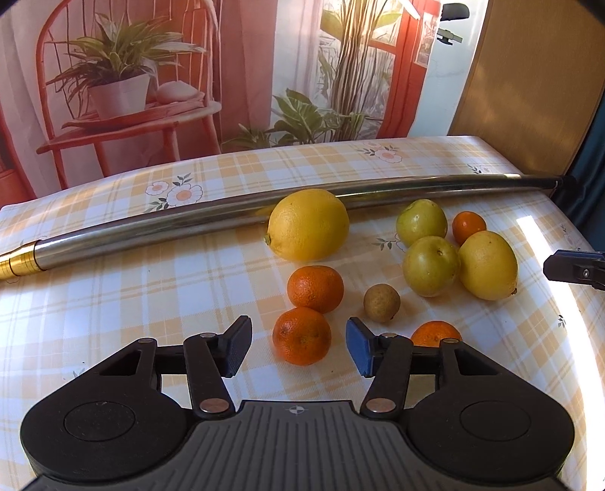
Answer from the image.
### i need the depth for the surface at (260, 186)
Approximately 29.0 cm

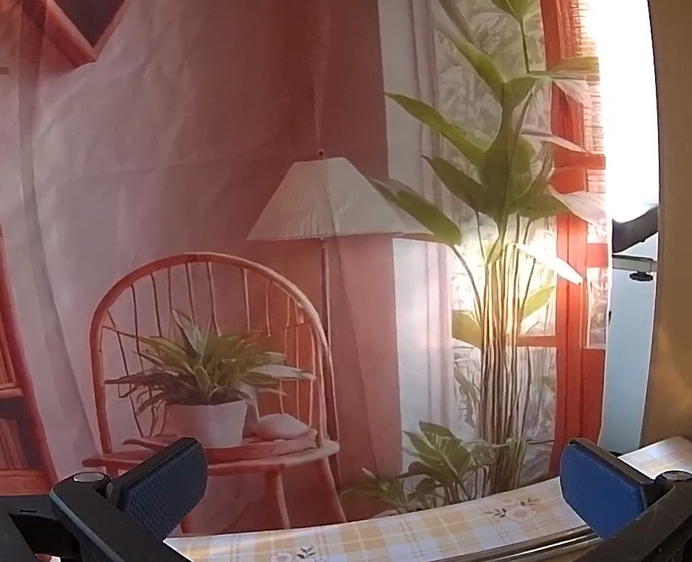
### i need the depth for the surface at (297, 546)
Approximately 60.4 cm

